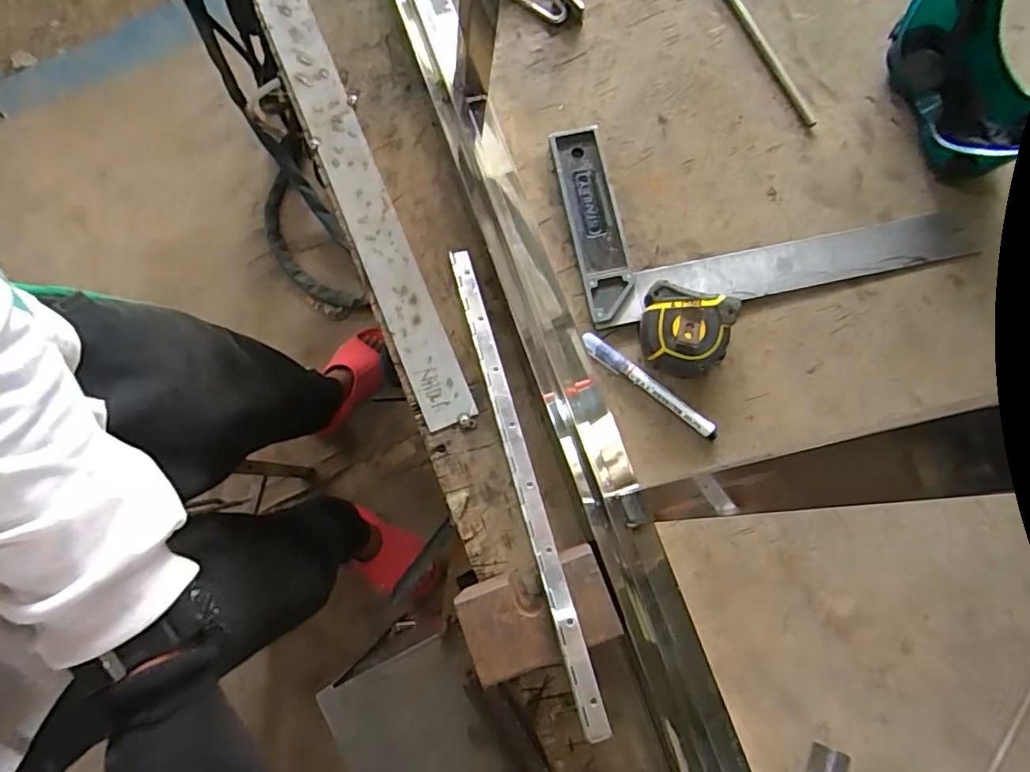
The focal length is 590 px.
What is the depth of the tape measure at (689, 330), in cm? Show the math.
Edges: (639, 322), (729, 343)
True size across the view ≈ 7.8 cm
Apparent size = √((729 − 639)² + (343 − 322)²) = 92 px
Distance = focal length × true size ÷ apparent size = 590 × 7.8 ÷ 92 = 50.0 cm
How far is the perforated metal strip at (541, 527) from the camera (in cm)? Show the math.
Edges: (456, 250), (600, 743)
True size across the view ≈ 39.6 cm
Apparent size = √((600 − 456)² + (743 − 250)²) = 514 px
Distance = focal length × true size ÷ apparent size = 590 × 39.6 ÷ 514 = 45.5 cm
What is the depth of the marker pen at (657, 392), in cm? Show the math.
Edges: (582, 337), (716, 436)
True size across the view ≈ 14.2 cm
Apparent size = √((716 − 582)² + (436 − 337)²) = 167 px
Distance = focal length × true size ÷ apparent size = 590 × 14.2 ÷ 167 = 50.2 cm
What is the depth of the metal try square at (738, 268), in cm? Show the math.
Edges: (585, 301), (965, 227)
True size across the view ≈ 35.1 cm
Apparent size = √((965 − 585)² + (301 − 227)²) = 387 px
Distance = focal length × true size ÷ apparent size = 590 × 35.1 ÷ 387 = 53.5 cm
